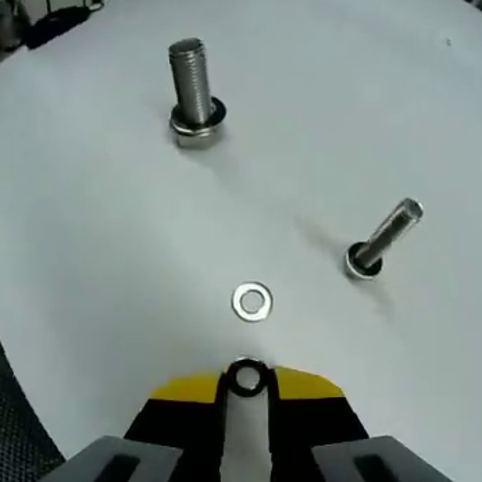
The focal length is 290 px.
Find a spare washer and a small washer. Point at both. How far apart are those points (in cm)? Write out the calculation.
Spare washer: at (252, 302), depth ≈ 14.1 cm
Small washer: at (247, 378), depth ≈ 12.5 cm
Difference across the image ≈ 3.4 cm
Depth difference = 14.1 - 12.5 = 1.6 cm
Straight-line distance = sqrt(difference across the image^2 + depth difference^2) = sqrt(3.4^2 + 1.6^2) = 3.8 cm
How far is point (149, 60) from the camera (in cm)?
23.4
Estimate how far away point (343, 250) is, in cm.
15.0
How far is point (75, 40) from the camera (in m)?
0.285
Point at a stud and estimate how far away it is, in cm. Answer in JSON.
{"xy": [192, 85], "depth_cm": 14.4}
